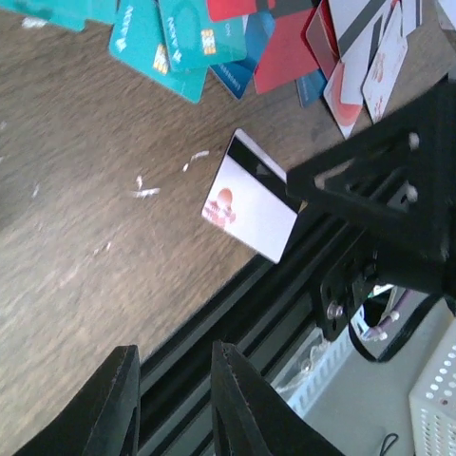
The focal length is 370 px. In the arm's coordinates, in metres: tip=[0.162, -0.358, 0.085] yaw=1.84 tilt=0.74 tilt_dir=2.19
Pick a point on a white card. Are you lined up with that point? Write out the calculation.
White card: pixel (389, 61)
Where the gripper would land if it went straight down: (52, 287)
Offset right in the image ~ 0.296 m
Offset up in the image ~ 0.129 m
Image right, in the arm's axes = (cos(yaw), sin(yaw)) = (cos(1.84), sin(1.84)) = (-0.266, 0.964)
Image up, in the arm's axes = (-sin(yaw), cos(yaw)) = (-0.964, -0.266)
Move = offset right * image right + offset up * image up = 0.296 * (-0.266, 0.964) + 0.129 * (-0.964, -0.266) = (-0.203, 0.251) m
New position = tip + move = (0.162, -0.358) + (-0.203, 0.251) = (-0.041, -0.107) m
Length of the move = sqrt((-0.203)**2 + 0.251**2) = 0.323 m
Lined up (within 0.02 m)? 0.323 >= 0.02, so no
